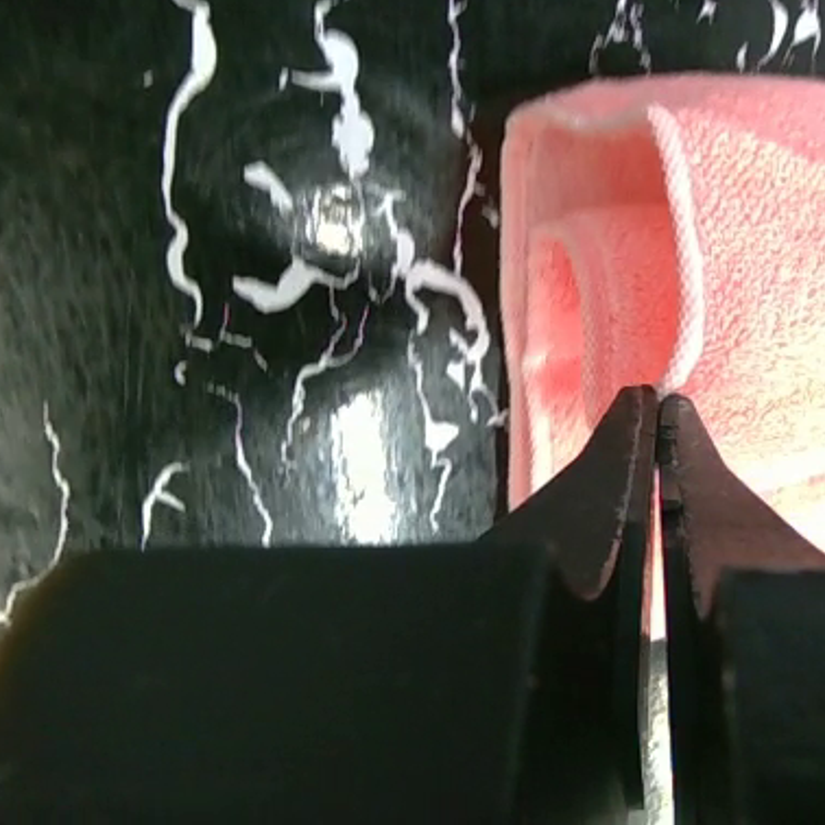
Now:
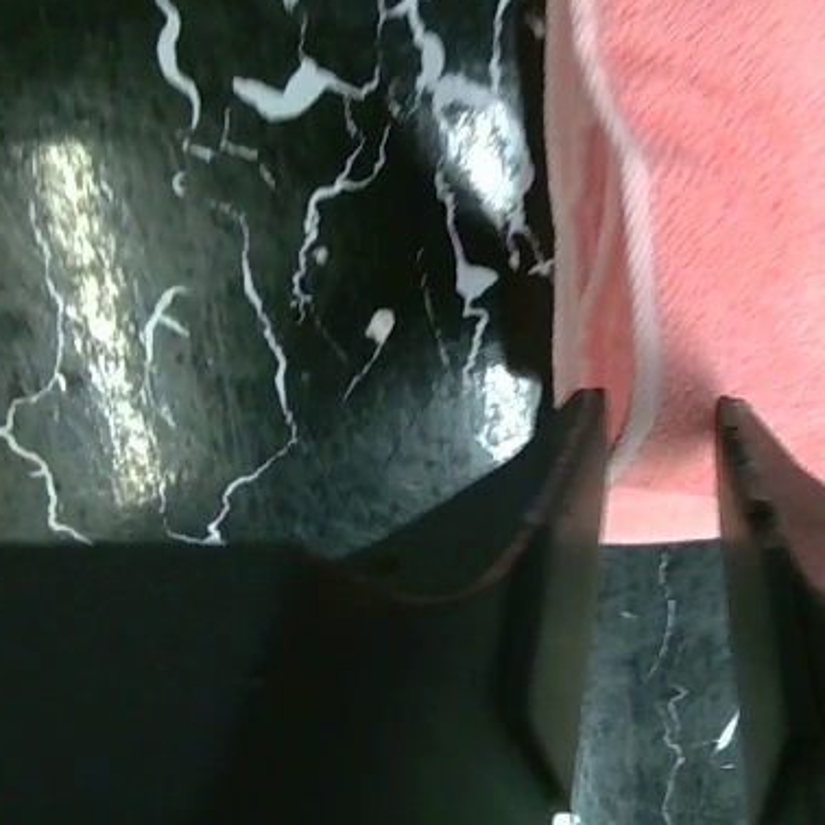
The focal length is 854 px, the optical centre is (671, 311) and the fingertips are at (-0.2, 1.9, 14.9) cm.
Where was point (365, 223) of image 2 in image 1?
[345, 395]
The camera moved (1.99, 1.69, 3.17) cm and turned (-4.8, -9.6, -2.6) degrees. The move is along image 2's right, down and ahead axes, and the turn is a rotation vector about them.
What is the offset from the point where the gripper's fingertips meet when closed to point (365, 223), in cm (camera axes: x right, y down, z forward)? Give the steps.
In image 1: (345, 395)
Lens distortion: small
Without the rotation = (345, 395) rotated by (4.8, 9.6, 2.6) degrees = (500, 310)
Parallax in x = 500 - 365 = 135 px
Pixels from centre = 500 - 671 = -171 px
Depth = (focal length * move right - pixels from centre * move ahead) / parallax = (854 * 1.99 - (-171) * 3.17) / 135 = (1699.46 - (-542.07)) / 135 = 2241.53 / 135 = 16.6 cm
Right of the camera = (x - centre x) * depth / focal length = (365 - 671) * 16.6 / 854 = -5.9 cm
Down from the camera = (y - centre y) * depth / focal length = (223 - 311) * 16.6 / 854 = -1.7 cm
Offset = (right, down, depth) - fingertips = (-5.9, -1.7, 16.6) - (-0.2, 1.9, 14.9) = (-5.7, -3.6, 1.7) cm
Between the fingers? no
